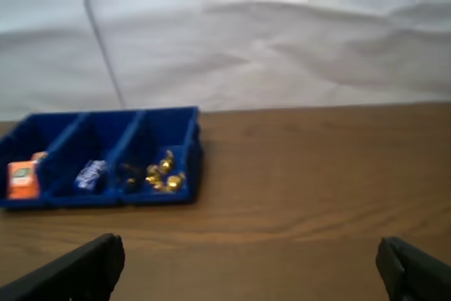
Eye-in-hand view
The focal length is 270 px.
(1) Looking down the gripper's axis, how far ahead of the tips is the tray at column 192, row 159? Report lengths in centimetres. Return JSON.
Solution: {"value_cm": 27.7}
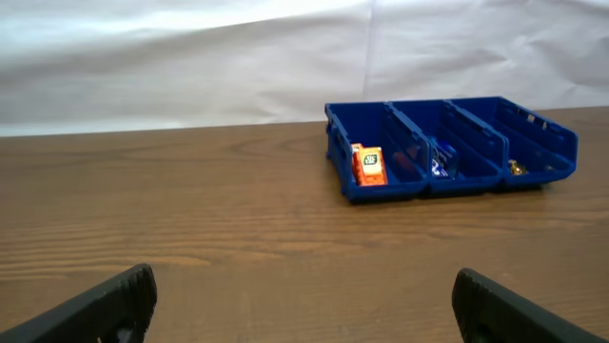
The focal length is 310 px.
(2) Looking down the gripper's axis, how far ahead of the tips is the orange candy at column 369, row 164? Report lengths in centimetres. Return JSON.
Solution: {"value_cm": 29.7}
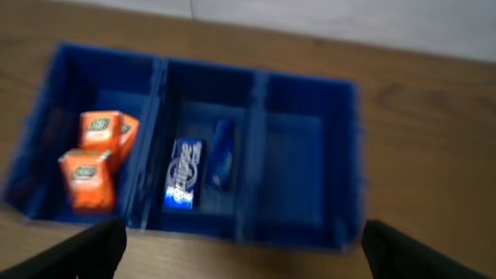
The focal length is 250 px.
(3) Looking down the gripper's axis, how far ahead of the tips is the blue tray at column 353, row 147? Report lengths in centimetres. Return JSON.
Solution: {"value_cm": 13.7}
